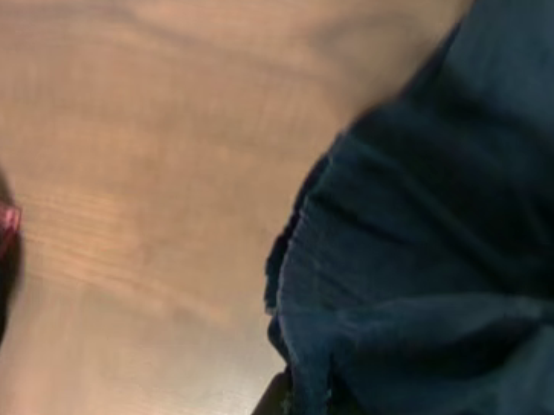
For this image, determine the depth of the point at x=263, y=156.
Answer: Roughly 41.6 centimeters.
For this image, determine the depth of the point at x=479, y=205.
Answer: Roughly 35.1 centimeters.
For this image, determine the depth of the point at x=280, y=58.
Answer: Roughly 42.8 centimeters.
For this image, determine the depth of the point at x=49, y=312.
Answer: Roughly 42.1 centimeters.
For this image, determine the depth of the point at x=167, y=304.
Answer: Roughly 40.7 centimeters.
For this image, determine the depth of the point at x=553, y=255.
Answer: Roughly 33.7 centimeters.
